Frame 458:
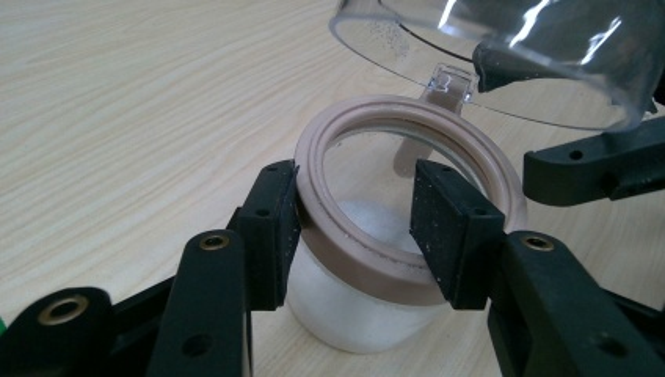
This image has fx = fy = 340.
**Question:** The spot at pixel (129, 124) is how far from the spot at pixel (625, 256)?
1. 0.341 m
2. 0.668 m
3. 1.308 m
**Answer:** 1

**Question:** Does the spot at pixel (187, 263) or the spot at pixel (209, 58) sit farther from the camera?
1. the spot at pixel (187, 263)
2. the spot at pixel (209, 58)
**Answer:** 2

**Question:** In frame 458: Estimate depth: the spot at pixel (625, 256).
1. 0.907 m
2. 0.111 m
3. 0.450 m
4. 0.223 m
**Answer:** 4

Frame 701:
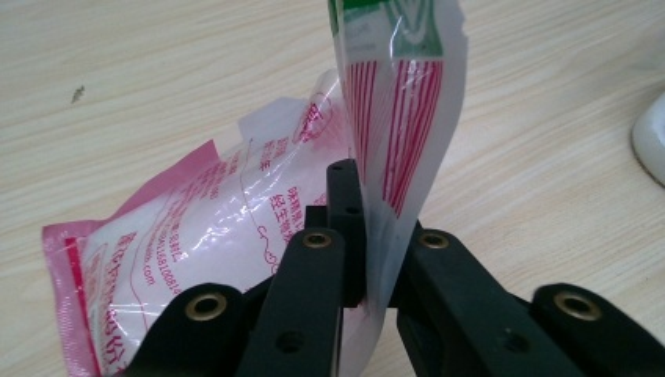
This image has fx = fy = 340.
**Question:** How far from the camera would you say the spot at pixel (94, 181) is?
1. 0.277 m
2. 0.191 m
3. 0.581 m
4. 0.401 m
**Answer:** 2

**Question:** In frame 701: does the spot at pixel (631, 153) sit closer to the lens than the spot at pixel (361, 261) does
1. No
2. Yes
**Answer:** 1

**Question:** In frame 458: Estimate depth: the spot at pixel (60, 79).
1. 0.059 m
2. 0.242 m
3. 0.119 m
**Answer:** 2

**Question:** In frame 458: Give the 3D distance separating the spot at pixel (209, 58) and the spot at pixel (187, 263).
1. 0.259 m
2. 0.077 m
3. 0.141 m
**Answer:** 1

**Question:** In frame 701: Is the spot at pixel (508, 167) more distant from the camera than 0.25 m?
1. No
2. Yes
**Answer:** 1

